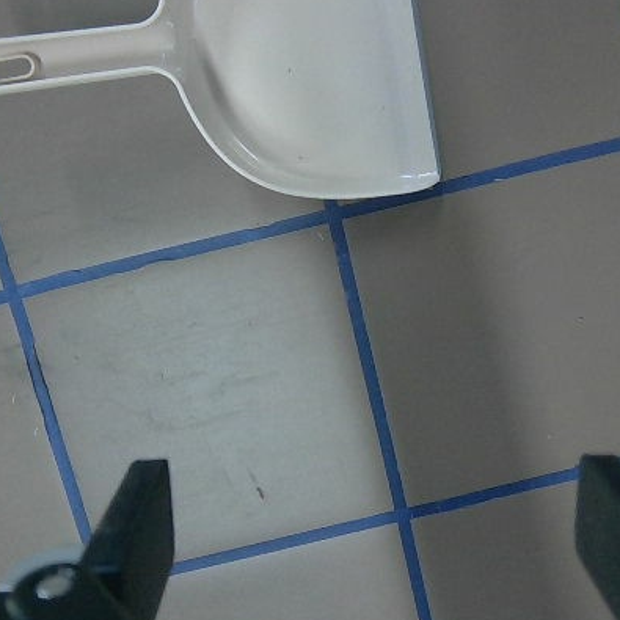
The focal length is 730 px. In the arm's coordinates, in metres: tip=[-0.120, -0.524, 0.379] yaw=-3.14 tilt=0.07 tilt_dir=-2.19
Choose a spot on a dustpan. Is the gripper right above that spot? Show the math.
Dustpan: pixel (283, 25)
Going straight down, the gripper lands at: (328, 267)
Error right in the image ≈ -0.029 m
Error up in the image ≈ 0.168 m
Image right, in the arm's axes = (cos(yaw), sin(yaw)) = (cos(-3.14), sin(-3.14)) = (-1.000, -0.002)
Image up, in the arm's axes = (-sin(yaw), cos(yaw)) = (0.002, -1.000)
Move = error right × image right + error up × image up = -0.029 × (-1.000, -0.002) + 0.168 × (0.002, -1.000) = (0.029, -0.168) m
Target = tip + move = (-0.120, -0.524) + (0.029, -0.168) = (-0.091, -0.692) m
Distance to move = √(0.029² + (-0.168)²) = 0.170 m
Lined up (within 0.02 m)? 0.170 ≥ 0.02, so no
